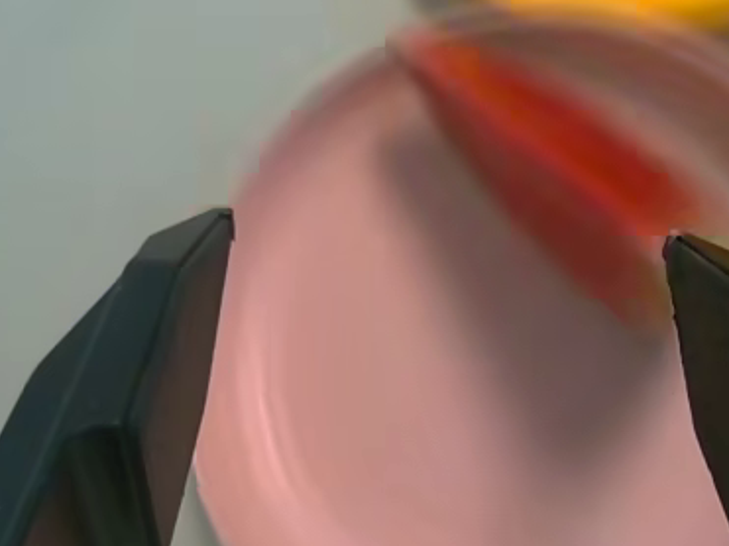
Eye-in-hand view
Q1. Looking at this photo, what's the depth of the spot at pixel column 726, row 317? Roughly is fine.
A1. 4 inches

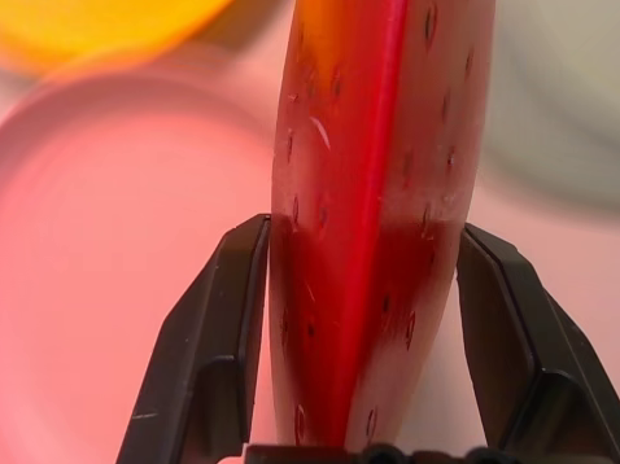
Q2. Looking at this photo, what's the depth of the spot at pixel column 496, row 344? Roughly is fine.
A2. 4 inches

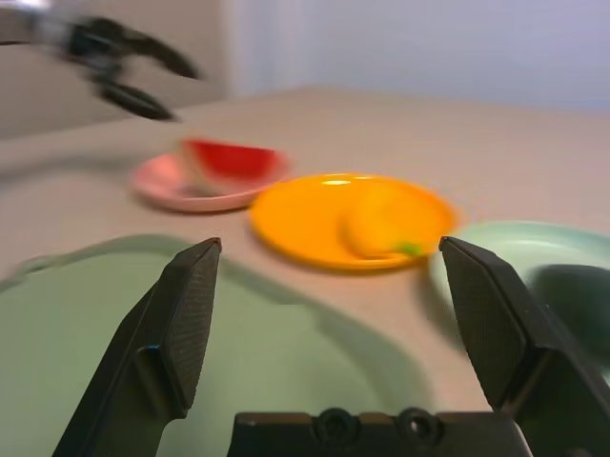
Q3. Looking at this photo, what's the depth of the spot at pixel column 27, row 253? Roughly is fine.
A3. 13 inches

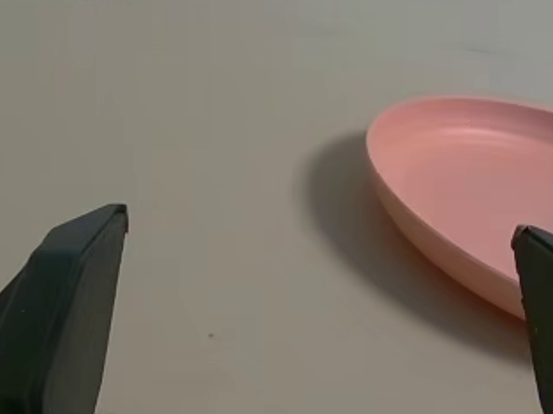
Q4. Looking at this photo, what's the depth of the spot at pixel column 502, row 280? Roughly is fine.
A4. 9 inches

